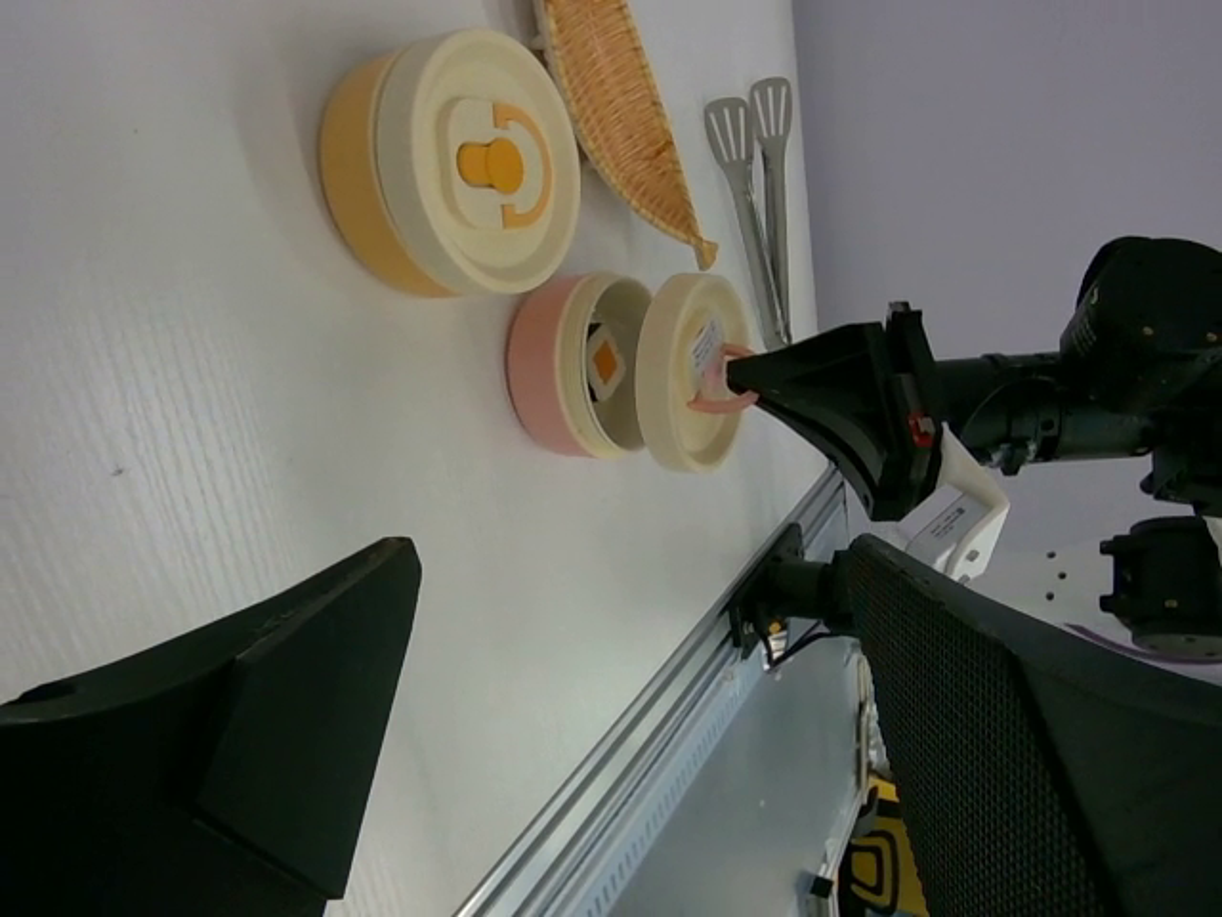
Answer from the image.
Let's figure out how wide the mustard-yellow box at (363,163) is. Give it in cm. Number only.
12.6
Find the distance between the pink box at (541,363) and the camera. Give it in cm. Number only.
42.9
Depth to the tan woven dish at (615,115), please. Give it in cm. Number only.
52.1
